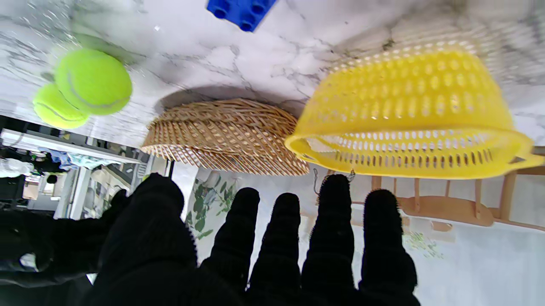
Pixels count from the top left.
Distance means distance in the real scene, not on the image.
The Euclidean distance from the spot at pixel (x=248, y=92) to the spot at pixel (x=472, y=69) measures 20.2 centimeters.
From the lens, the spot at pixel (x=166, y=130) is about 31.1 centimeters away.
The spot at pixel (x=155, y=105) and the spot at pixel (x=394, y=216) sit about 37.4 centimeters from each other.
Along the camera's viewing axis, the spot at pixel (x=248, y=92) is 27.5 centimeters out.
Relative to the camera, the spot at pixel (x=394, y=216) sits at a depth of 11.4 centimeters.
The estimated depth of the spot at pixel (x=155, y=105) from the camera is 37.2 centimeters.
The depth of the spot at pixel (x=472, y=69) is 13.8 centimeters.
